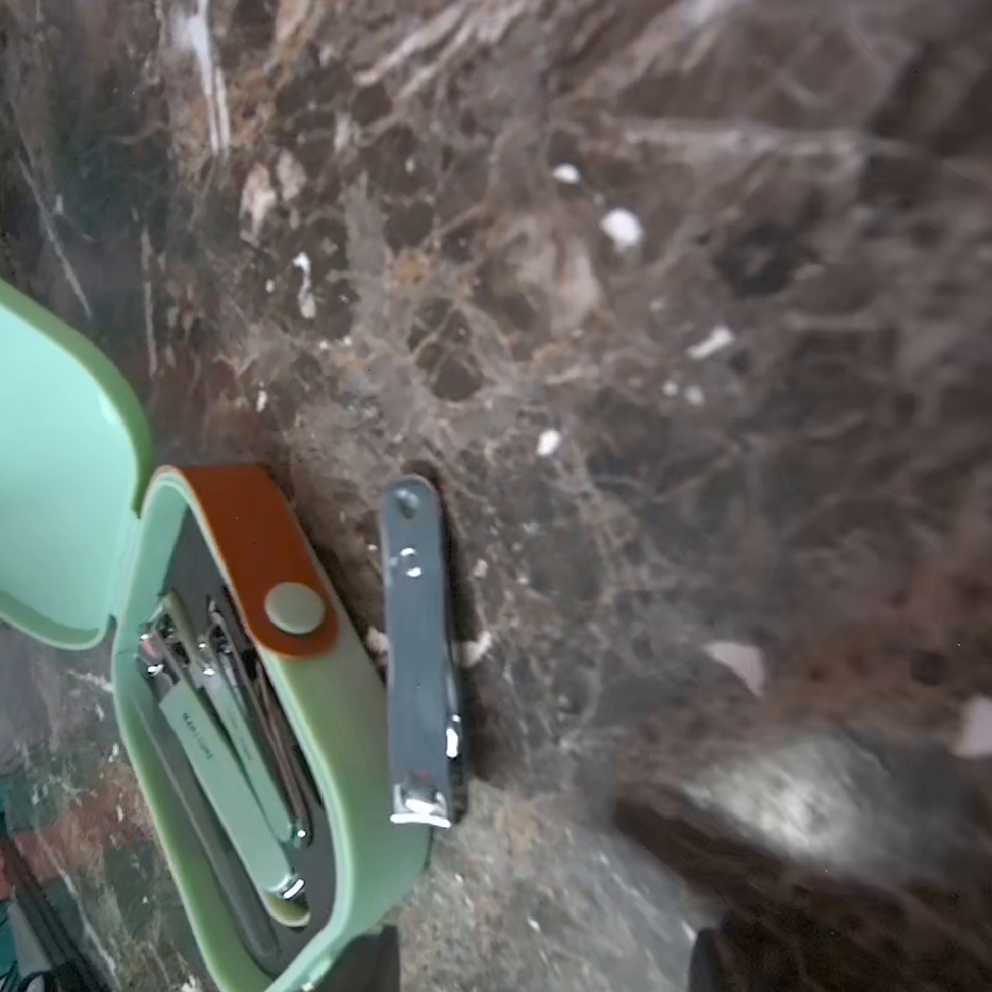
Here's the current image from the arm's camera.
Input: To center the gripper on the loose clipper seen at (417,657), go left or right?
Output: Left, that's it.
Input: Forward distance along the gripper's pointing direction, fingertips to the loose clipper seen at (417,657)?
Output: Estimated 41 mm.
